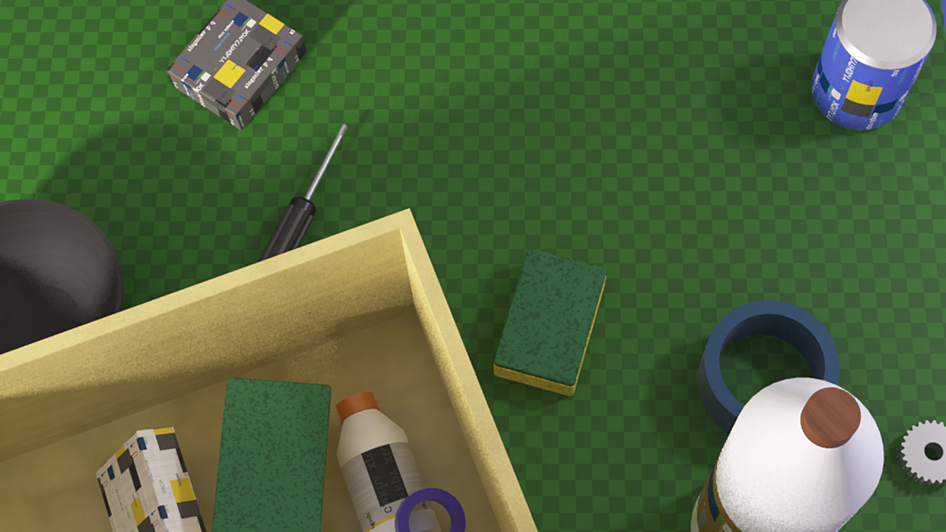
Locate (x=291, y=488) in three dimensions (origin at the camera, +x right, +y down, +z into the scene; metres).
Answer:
(-0.124, 0.152, 1.053)

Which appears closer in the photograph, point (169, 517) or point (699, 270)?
point (169, 517)

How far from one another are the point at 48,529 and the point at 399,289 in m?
0.31

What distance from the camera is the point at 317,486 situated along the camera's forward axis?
1.06 metres

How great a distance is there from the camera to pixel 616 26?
1269 millimetres

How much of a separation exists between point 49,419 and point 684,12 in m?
0.60

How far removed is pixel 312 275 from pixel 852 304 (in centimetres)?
42.0

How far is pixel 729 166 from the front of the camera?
122.1 centimetres

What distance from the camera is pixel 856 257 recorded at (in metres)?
1.19

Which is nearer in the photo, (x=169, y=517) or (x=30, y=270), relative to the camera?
(x=169, y=517)

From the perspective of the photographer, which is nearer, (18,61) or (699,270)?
(699,270)

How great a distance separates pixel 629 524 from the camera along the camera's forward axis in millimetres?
1122

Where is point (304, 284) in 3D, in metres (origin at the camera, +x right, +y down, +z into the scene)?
(-0.115, 0.013, 1.055)

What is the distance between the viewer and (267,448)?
1060 mm

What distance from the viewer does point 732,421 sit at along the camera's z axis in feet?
3.65

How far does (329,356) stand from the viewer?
3.842 feet

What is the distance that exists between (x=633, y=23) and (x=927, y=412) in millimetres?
391
